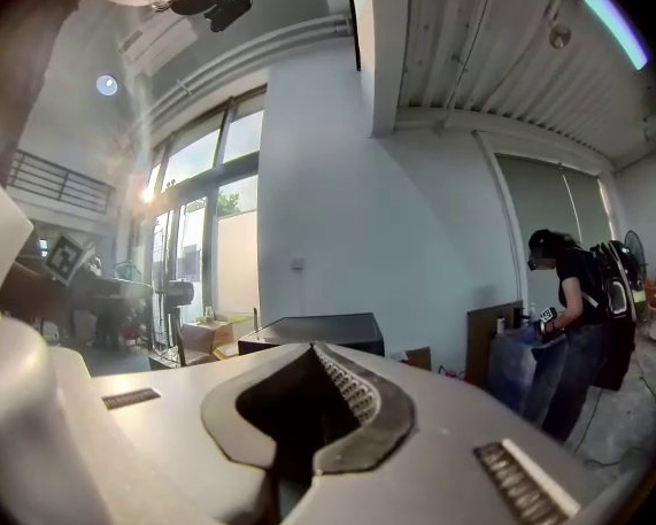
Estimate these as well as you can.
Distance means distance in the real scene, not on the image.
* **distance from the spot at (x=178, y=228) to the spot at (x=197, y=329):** 170 cm
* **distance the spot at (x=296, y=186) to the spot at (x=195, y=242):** 166 cm
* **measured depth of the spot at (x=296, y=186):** 150 cm
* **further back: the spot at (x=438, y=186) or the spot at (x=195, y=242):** The spot at (x=195, y=242)
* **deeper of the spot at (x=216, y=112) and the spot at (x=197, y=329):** The spot at (x=216, y=112)
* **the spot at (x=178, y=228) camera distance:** 209 cm
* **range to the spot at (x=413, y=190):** 135 cm
